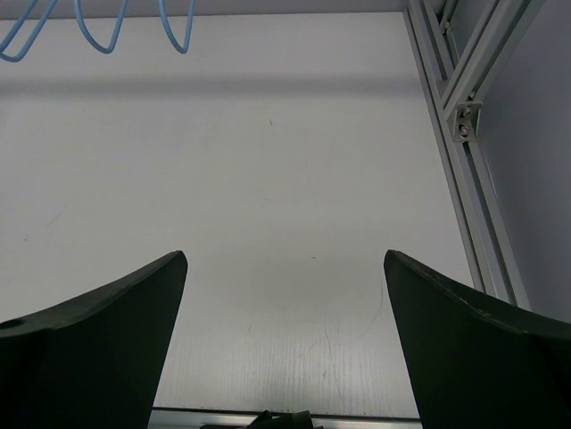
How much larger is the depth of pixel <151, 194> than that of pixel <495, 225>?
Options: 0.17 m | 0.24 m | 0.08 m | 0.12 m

0.08 m

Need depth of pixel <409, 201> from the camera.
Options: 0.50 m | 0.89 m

0.50 m

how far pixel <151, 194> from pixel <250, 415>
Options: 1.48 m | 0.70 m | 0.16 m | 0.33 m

0.33 m

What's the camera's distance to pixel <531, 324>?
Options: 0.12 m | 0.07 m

0.07 m

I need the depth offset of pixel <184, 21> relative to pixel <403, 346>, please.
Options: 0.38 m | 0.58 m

0.58 m

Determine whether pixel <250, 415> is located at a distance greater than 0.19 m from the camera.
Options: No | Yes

Yes

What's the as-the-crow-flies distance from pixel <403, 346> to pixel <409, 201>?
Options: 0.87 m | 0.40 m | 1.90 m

0.40 m

